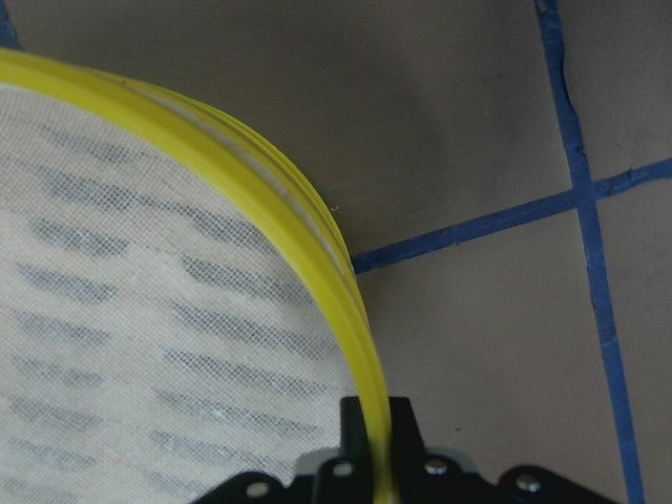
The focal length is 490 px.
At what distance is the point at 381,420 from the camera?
0.14 meters

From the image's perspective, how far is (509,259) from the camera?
0.25 m

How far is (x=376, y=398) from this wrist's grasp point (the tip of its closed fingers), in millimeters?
32

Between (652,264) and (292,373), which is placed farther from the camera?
(652,264)

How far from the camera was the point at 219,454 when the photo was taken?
171 mm

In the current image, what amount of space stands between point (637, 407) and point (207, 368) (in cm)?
24.7

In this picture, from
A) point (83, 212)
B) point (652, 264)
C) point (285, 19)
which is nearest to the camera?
point (83, 212)

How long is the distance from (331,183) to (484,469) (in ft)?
0.61

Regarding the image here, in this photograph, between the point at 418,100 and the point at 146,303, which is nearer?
the point at 146,303

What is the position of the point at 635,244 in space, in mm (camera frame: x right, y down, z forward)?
(155, -4, 254)

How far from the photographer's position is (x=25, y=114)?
0.456 ft

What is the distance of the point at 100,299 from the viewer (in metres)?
0.16

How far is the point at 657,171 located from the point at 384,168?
13.9 centimetres

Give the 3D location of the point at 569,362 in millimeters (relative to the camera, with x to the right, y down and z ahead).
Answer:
(127, 61, 268)

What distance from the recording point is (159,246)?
6.09 inches

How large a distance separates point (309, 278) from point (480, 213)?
148 mm

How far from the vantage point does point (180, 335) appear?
0.533ft

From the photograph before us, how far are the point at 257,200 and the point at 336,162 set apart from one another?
123 millimetres

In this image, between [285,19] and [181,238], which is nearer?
[181,238]

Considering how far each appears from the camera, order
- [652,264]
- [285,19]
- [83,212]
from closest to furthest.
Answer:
[83,212] < [285,19] < [652,264]

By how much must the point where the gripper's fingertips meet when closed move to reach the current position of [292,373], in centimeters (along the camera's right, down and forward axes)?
(-2.7, -1.7, 0.4)

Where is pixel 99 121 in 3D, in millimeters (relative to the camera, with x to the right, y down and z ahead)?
(-69, -38, 140)

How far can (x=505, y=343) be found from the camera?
0.865ft

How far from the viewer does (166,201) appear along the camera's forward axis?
149 mm

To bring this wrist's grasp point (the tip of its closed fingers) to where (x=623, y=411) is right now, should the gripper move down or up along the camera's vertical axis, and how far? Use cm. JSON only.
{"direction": "down", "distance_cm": 3.3}

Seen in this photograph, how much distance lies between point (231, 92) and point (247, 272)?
11.2cm

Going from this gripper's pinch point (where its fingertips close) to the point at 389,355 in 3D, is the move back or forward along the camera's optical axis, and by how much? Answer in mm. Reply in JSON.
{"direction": "forward", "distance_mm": 102}
